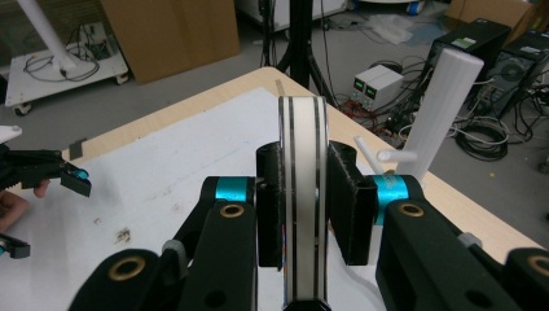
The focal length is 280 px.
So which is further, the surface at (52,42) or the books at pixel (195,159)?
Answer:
books not visible
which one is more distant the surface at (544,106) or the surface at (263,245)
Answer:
the surface at (544,106)
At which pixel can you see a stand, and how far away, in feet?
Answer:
(444,110), 0.5 ft
